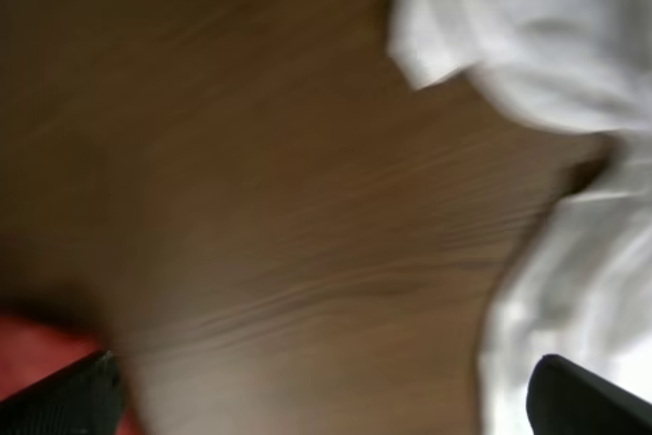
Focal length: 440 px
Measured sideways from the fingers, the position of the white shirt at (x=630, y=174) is 13.6 cm right.
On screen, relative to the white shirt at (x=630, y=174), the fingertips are lower.
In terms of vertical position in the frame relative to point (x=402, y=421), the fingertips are further up.
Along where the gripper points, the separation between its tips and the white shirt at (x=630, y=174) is 11.5 cm.
